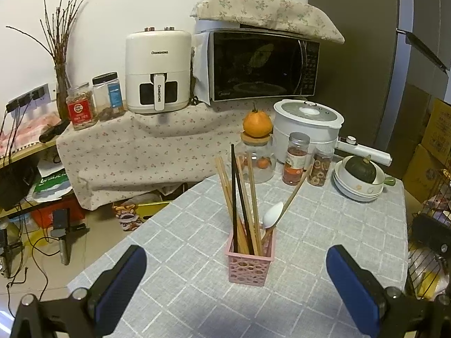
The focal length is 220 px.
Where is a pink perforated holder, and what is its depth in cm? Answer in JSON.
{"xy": [249, 270], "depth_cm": 34.2}
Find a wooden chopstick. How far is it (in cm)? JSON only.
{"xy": [249, 224], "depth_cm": 36.2}
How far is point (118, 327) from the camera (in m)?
0.282
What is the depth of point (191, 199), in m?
0.555
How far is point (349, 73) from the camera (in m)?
0.765
